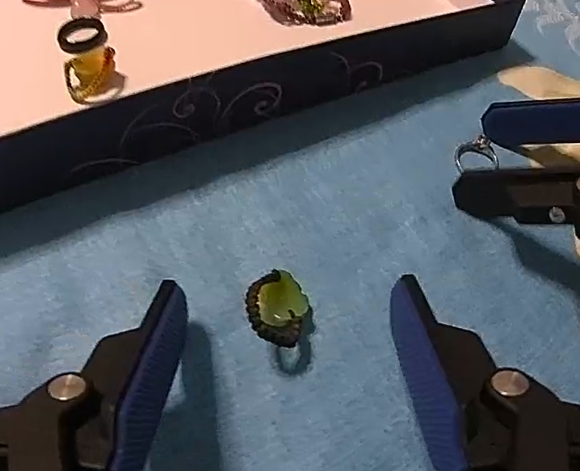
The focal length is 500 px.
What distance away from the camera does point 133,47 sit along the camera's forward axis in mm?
197

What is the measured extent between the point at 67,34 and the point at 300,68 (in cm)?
11.3

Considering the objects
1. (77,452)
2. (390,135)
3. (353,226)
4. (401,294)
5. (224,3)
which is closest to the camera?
(77,452)

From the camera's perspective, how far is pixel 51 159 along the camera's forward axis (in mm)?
139

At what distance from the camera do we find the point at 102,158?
0.496 feet

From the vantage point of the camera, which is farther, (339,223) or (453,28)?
(453,28)

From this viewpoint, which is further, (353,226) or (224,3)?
(224,3)

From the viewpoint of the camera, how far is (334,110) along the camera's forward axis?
0.623 ft

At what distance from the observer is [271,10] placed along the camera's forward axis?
0.730ft

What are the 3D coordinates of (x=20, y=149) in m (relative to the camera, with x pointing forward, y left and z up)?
(0.129, 0.079, 0.023)

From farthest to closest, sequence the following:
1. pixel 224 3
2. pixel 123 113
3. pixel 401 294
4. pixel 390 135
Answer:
pixel 224 3, pixel 390 135, pixel 123 113, pixel 401 294

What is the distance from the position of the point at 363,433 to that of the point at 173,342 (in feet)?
0.182

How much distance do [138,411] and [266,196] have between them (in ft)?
0.312

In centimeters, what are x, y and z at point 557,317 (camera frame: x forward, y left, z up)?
(15.0, -9.0, -3.0)

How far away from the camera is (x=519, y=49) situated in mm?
237

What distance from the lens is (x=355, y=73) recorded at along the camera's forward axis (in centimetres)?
18.6

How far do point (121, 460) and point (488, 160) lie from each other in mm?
170

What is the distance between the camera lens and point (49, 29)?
199 mm

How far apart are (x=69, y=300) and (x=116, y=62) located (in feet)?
0.353

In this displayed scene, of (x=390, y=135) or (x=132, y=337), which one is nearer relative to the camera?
(x=132, y=337)

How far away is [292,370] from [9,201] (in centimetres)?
10.2

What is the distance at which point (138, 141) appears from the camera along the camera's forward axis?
0.504 ft

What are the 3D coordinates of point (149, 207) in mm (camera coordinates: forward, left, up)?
(155, 45, 8)
